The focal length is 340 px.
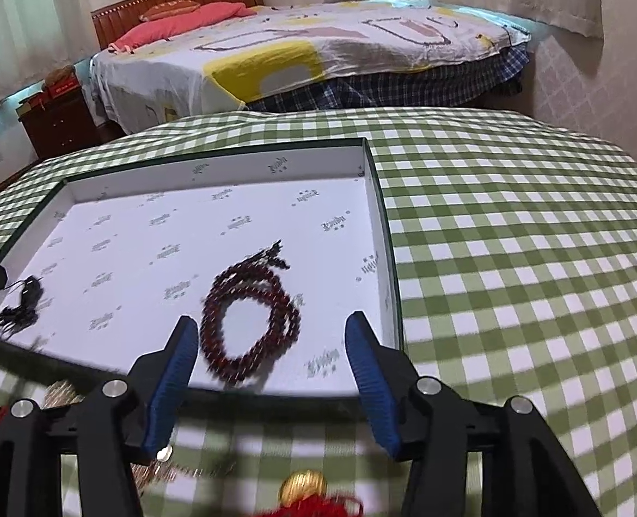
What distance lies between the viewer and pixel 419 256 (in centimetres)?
21.5

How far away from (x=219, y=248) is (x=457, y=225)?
17.6 centimetres

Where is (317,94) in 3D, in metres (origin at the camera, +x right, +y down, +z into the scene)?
(0.005, -0.303, 0.568)

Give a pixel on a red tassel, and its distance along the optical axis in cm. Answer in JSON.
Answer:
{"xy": [307, 502], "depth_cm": 11.0}

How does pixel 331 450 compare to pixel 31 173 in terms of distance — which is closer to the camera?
pixel 331 450

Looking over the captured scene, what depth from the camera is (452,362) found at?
0.160m

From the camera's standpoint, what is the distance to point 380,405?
7.9 cm

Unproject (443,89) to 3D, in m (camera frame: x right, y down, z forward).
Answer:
(0.377, -0.473, 0.823)

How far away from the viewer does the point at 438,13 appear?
104.3cm

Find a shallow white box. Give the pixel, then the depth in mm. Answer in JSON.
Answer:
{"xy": [220, 164], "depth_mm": 283}

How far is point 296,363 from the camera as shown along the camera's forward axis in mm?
166

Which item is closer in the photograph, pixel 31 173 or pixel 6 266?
pixel 6 266

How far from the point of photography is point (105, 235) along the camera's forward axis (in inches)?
10.12

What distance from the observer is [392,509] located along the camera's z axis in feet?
0.364

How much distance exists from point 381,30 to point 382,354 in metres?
0.913

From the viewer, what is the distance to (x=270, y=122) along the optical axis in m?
0.363

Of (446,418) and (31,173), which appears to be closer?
(446,418)

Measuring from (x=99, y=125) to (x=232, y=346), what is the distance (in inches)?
93.48

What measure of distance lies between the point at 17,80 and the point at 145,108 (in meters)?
1.690
